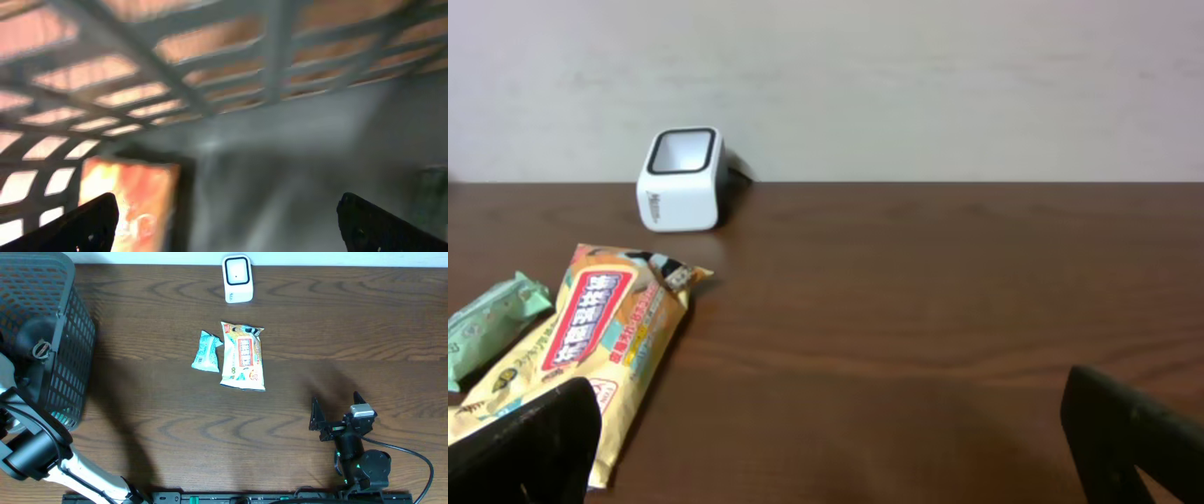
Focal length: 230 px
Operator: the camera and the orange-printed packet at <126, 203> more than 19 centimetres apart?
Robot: No
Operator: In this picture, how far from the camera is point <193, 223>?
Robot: ~15.2 centimetres
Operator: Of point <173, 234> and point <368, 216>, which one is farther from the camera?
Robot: Point <173, 234>
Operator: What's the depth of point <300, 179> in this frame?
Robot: ~14.3 centimetres
